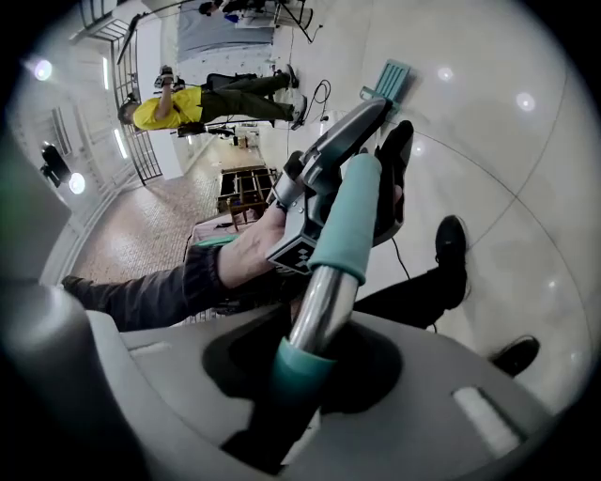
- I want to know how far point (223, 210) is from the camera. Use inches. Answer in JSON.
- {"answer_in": 65.4}
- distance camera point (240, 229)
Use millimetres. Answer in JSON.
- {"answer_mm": 1531}
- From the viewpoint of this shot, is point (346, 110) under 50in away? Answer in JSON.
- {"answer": true}
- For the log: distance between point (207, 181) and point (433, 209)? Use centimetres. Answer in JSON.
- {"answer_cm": 395.3}
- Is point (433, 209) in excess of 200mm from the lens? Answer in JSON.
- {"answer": true}
